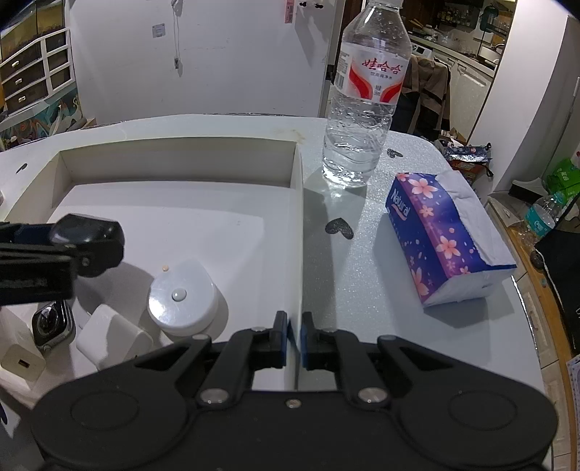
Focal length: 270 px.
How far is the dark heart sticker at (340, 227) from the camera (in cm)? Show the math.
Real span: about 2.6 cm
Opposite edges: (326, 223), (353, 231)
Span in the image = sqrt((353 - 326)^2 + (231 - 223)^2) = 28 px
Distance = focal length * real span / span in the image = 270 * 2.6 / 28 = 25.1 cm
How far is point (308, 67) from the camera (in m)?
0.851
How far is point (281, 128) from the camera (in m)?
0.367
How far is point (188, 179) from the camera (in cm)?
27.6
